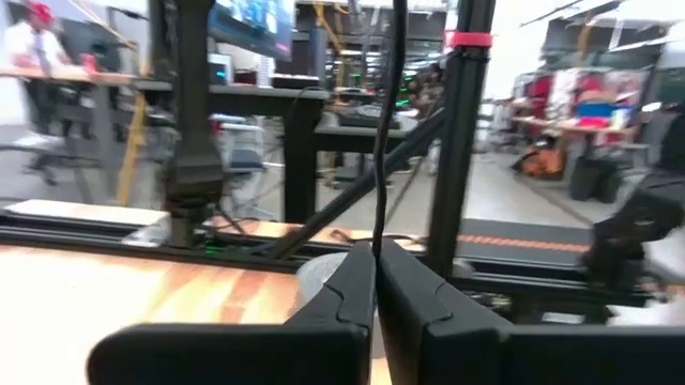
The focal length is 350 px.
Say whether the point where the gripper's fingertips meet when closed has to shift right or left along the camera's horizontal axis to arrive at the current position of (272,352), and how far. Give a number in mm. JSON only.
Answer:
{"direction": "left", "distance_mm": 17}

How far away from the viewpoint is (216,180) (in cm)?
48.1

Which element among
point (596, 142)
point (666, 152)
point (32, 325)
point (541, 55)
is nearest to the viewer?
point (32, 325)

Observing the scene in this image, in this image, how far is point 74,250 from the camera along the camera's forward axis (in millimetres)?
510

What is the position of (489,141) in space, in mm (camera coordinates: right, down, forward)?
(2176, -815, 5214)

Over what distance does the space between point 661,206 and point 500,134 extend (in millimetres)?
5184

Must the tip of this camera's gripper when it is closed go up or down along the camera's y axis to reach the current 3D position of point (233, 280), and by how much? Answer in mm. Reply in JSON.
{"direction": "down", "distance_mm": 96}

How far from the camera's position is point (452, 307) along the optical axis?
0.208ft

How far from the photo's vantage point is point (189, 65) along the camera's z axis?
0.425m

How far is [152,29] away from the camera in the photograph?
0.839 m

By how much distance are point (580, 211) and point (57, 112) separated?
16.115 feet

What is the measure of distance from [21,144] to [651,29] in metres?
6.587

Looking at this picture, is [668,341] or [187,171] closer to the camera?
[668,341]

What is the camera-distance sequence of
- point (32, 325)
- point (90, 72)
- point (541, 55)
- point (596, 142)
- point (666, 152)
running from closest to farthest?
point (32, 325) < point (666, 152) < point (90, 72) < point (596, 142) < point (541, 55)

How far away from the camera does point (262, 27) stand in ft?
3.547

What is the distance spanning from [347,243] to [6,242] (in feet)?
1.687

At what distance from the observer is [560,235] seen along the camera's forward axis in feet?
8.603

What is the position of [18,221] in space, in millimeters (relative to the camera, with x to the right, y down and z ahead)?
(-544, 44, 571)

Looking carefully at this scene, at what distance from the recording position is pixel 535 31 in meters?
4.589

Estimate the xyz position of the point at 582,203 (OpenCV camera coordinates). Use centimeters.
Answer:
(246.6, 8.4, 356.9)

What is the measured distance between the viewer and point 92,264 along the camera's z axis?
18.84 inches

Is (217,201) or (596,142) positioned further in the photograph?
(596,142)

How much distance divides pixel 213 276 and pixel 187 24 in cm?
32.2

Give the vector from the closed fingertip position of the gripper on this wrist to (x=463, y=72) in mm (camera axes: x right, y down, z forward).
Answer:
(129, -164, 295)

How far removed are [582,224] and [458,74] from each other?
10.400ft

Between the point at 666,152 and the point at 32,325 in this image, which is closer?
the point at 32,325

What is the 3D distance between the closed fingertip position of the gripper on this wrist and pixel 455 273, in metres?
0.402
